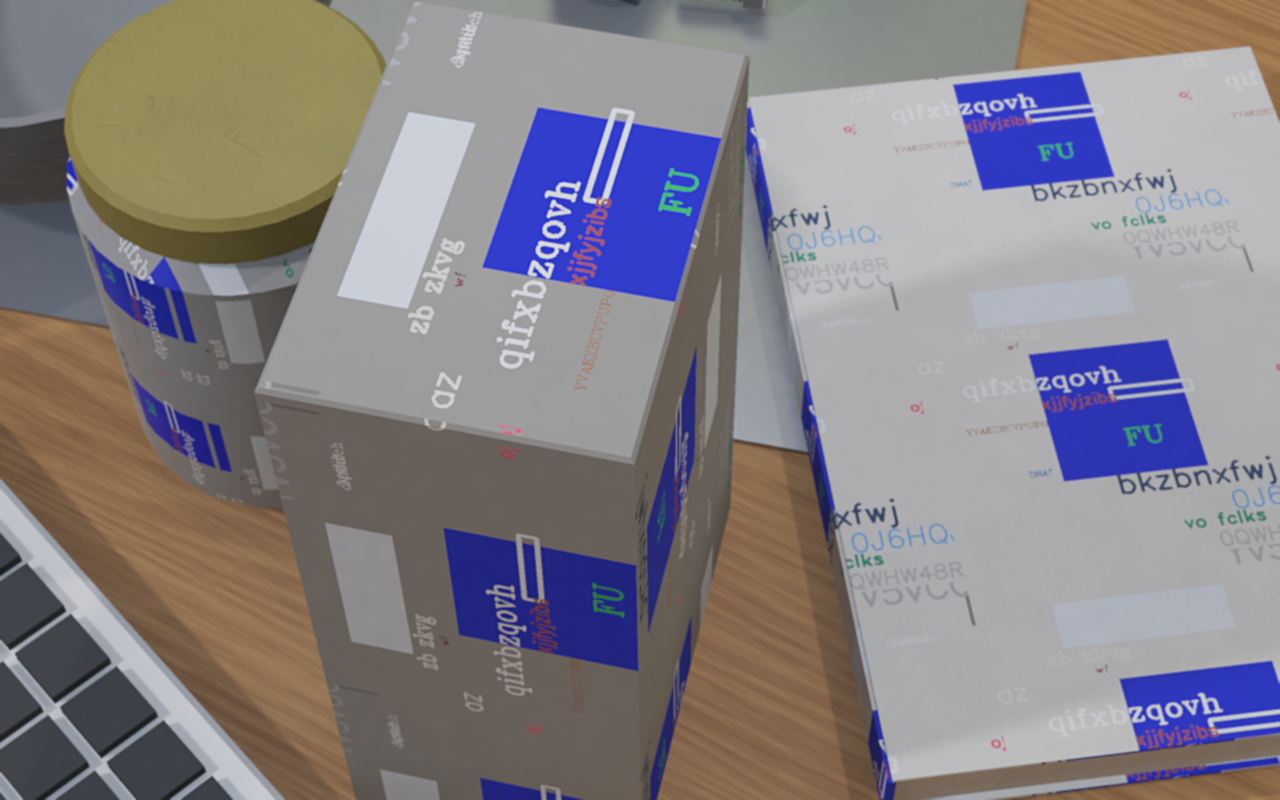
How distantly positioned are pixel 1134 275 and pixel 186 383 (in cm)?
24.6

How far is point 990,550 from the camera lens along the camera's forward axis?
22.00 inches

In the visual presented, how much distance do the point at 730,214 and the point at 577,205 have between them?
0.050 m

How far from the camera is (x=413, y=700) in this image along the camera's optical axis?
493 mm

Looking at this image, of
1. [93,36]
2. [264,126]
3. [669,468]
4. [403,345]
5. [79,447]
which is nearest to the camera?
[403,345]

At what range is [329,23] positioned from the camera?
53.1cm

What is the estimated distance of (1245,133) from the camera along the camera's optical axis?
63.5cm

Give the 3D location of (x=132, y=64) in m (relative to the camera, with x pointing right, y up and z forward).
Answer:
(-0.114, 0.076, 0.524)

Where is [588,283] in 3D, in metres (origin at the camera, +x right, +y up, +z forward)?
(-0.009, 0.021, 0.422)

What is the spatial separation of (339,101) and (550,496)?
0.465 ft

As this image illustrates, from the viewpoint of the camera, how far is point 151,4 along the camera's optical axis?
0.686m

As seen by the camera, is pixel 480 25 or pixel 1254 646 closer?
pixel 480 25

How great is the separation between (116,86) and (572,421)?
0.568 ft

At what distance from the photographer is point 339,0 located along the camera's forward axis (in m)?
0.692

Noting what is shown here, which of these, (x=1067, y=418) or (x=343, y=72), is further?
(x=1067, y=418)

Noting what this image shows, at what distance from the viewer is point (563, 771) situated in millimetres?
505

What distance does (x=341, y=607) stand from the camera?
46.7cm
